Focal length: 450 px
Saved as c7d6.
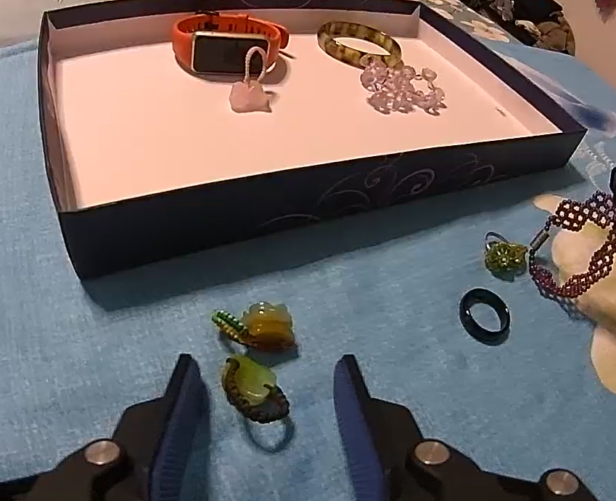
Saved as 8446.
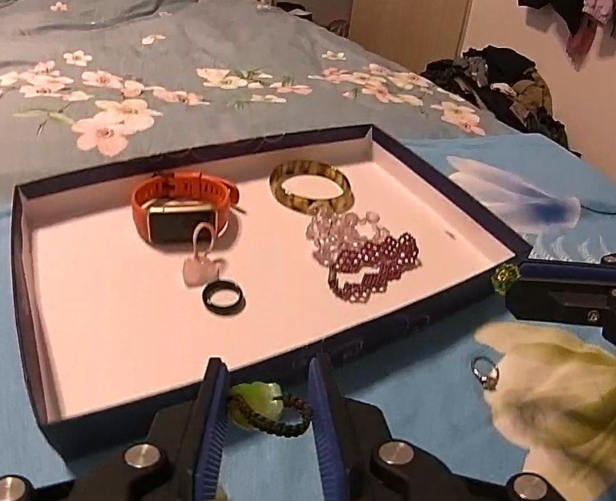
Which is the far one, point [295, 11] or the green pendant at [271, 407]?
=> point [295, 11]
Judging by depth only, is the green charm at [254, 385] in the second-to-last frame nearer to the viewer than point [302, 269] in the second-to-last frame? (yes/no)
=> yes
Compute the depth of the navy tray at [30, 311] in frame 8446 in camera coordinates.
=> 18.9 cm
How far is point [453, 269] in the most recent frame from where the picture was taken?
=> 29.6 cm
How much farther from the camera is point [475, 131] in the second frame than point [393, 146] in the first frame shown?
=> 53.6 cm
